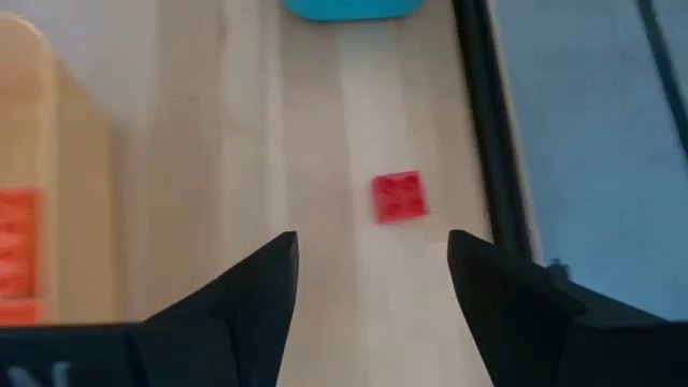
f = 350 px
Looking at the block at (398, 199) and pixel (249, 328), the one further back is the block at (398, 199).
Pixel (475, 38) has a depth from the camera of 11 inches.
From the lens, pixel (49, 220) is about 6 inches away.
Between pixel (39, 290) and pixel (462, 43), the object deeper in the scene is pixel (462, 43).
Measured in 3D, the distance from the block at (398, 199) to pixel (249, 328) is 7 inches.
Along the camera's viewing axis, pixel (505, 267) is 3 inches out.
